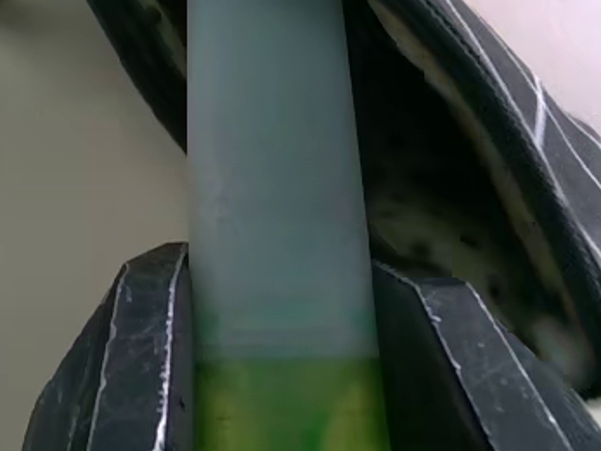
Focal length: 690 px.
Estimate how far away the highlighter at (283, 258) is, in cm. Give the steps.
Physical span ≈ 2.3 cm
Edge pixels: (191, 261), (369, 257)
Span in pixels = √((369 − 191)² + (261 − 257)²) = 178 px
Distance from the camera = focal length × physical span ÷ span in pixels = 690 × 2.3 ÷ 178 = 8.9 cm
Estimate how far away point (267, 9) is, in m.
0.095
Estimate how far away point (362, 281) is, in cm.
8.6
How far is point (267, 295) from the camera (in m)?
0.084
